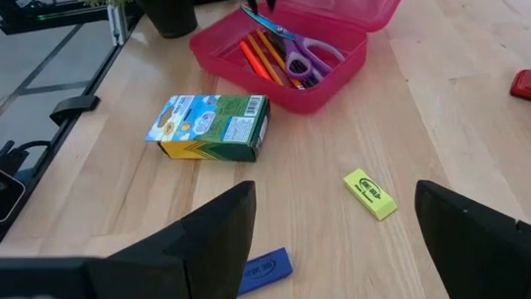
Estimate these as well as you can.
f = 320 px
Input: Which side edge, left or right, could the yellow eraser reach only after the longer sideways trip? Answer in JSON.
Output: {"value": "left"}
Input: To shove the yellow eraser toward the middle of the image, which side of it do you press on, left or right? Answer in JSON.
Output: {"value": "right"}
